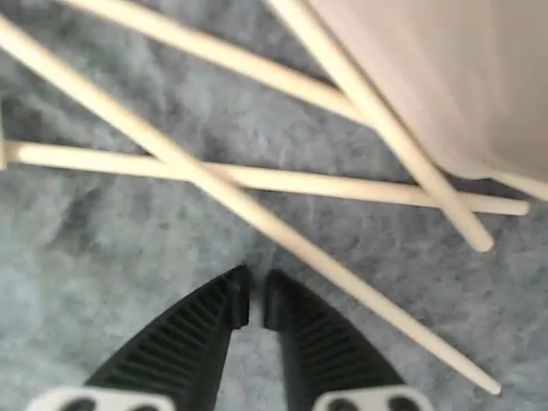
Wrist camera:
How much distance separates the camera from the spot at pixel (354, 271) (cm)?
12.5cm
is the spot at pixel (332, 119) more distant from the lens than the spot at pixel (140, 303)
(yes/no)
No
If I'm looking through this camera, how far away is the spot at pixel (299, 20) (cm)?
9.4cm
